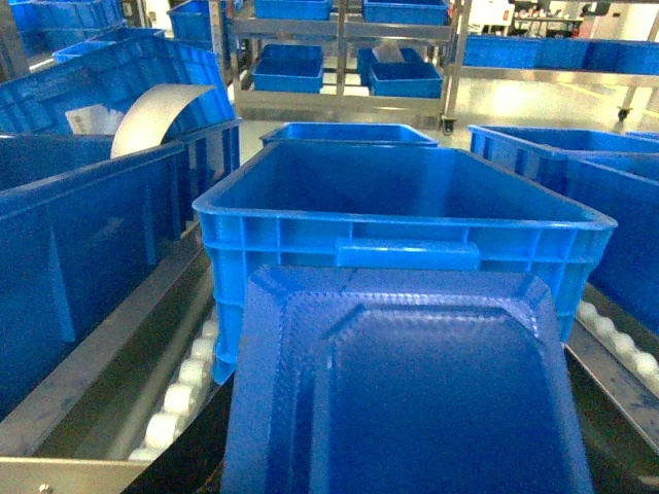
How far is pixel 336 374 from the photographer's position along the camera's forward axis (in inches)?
2.72

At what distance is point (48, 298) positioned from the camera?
366 mm

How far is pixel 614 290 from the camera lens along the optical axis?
0.55m

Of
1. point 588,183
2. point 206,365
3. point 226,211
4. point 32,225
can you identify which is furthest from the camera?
point 588,183

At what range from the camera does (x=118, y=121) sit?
687mm

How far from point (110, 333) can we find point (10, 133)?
45.2 centimetres

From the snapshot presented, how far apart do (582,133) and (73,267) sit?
1190 mm

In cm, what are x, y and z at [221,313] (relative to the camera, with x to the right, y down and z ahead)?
(-9.4, 4.5, 33.4)

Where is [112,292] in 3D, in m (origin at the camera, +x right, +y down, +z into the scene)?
(-0.260, 0.040, 0.476)

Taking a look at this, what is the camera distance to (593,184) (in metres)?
0.59

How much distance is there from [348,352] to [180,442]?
0.123 feet

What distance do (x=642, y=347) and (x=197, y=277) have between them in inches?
22.04

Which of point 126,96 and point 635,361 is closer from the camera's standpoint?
point 635,361

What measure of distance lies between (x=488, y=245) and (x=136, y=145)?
0.52 metres

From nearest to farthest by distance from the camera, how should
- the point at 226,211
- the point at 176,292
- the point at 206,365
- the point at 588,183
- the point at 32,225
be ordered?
the point at 226,211 < the point at 32,225 < the point at 206,365 < the point at 176,292 < the point at 588,183

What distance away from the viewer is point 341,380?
0.07 metres

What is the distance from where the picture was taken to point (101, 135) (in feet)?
2.16

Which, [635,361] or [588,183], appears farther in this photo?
[588,183]

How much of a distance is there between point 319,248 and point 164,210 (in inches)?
15.69

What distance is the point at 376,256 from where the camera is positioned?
0.958 ft

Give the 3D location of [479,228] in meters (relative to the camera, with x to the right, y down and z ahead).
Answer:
(0.100, -0.021, 0.296)

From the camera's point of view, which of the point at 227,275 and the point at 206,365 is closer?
the point at 227,275

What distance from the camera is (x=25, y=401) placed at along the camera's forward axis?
312mm
